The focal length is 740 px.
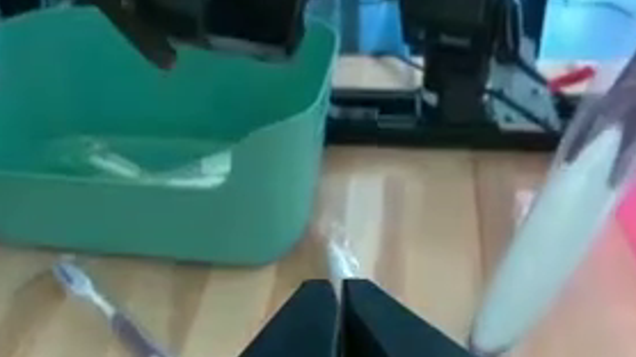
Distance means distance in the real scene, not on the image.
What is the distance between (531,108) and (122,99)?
1.144 feet

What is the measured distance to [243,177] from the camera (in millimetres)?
456

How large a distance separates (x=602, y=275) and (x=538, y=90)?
0.691 feet

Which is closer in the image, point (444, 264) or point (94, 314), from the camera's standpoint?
point (94, 314)

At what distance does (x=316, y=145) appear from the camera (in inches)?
19.55

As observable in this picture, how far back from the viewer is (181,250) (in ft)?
1.645

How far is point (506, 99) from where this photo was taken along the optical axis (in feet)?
2.139

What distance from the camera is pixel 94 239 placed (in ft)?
1.666

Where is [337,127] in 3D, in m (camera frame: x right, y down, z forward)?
(0.016, -0.044, 0.645)

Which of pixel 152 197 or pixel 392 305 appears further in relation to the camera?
pixel 152 197

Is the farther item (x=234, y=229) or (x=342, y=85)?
(x=342, y=85)

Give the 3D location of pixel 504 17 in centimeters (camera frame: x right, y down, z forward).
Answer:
(15.2, -13.2, 61.8)

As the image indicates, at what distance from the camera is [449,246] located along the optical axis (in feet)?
1.733

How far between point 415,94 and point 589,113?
1.721 feet

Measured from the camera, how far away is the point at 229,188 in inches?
18.13

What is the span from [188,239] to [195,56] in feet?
0.571

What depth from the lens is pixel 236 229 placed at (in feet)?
1.591

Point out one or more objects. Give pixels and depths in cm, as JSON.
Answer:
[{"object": "green bin", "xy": [136, 129], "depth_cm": 63.9}]
